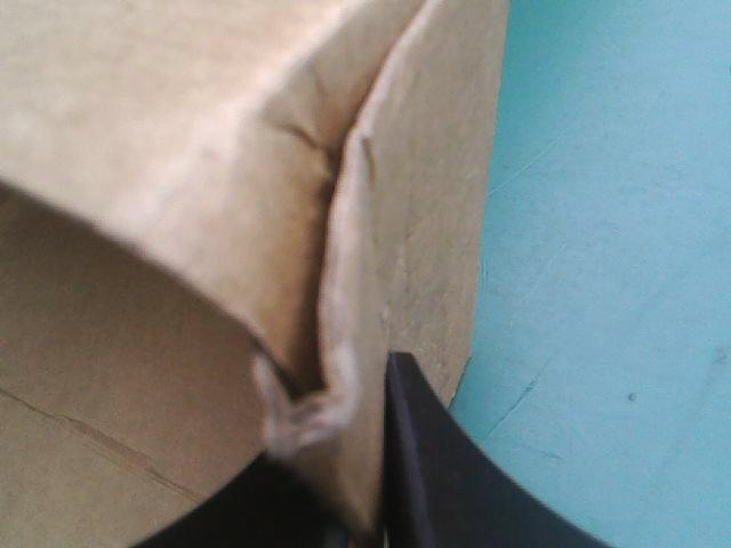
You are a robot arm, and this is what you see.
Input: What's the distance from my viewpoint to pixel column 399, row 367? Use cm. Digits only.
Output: 11.0
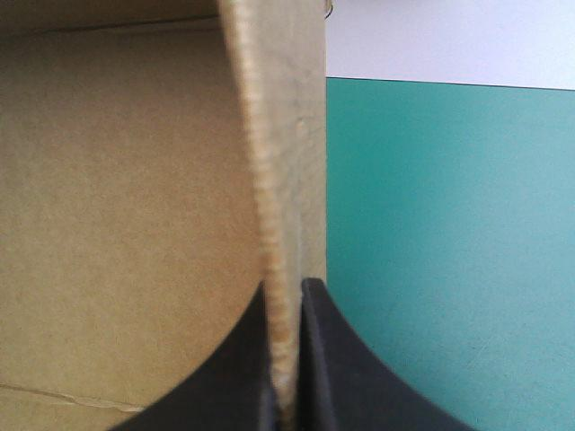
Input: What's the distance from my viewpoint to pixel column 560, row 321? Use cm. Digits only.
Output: 38.4
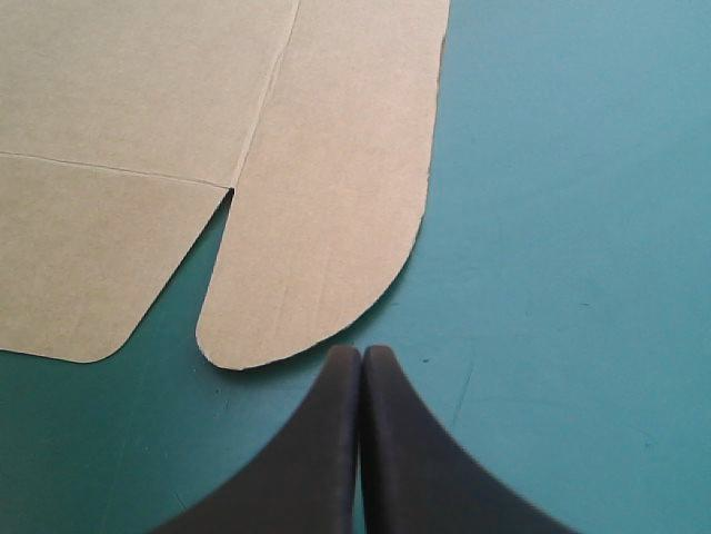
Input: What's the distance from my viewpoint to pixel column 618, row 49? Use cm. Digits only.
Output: 31.3
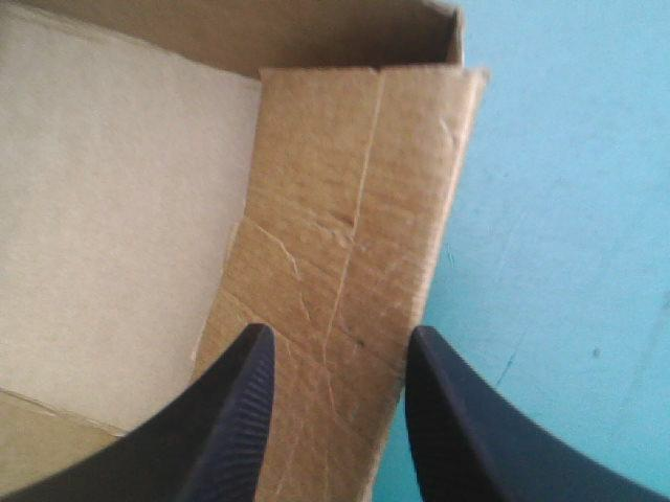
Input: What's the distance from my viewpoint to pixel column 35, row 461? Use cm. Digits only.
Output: 21.8
